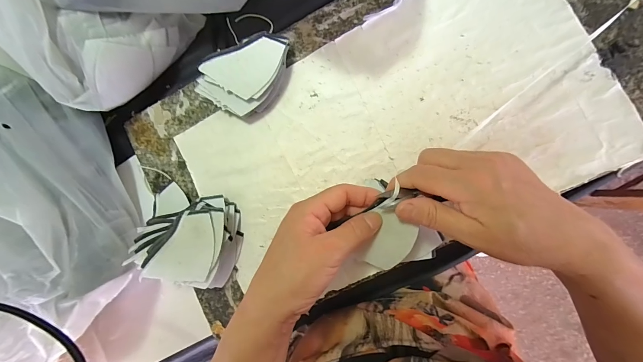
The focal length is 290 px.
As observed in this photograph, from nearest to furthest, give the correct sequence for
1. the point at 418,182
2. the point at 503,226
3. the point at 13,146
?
the point at 503,226 → the point at 418,182 → the point at 13,146

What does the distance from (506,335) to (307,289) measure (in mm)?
339

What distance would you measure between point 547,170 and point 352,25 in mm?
257

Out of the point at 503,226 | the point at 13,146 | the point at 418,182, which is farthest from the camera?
the point at 13,146

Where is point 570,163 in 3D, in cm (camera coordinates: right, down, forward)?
(24.9, -1.8, 28.9)

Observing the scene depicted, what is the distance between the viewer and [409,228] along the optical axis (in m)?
0.252

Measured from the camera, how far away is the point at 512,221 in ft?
0.647

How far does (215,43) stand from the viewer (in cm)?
37.0

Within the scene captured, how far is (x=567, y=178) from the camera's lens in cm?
29.0

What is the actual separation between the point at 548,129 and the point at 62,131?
0.522 meters

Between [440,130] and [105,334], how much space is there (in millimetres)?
501

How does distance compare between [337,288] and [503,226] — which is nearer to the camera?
[503,226]

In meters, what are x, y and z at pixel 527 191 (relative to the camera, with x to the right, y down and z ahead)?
(0.148, 0.008, 0.207)

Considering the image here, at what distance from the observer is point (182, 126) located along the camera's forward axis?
0.351 m

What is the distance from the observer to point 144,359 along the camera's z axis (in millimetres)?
380

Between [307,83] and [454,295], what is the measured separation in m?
0.346

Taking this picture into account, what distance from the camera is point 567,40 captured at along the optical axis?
0.292m

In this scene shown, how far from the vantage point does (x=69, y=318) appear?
280mm

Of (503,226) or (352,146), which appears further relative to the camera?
(352,146)

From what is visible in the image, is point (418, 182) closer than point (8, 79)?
Yes

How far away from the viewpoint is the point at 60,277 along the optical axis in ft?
0.913

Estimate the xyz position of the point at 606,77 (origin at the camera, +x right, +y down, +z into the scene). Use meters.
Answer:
(0.282, -0.102, 0.284)

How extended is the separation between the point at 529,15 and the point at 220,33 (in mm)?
354
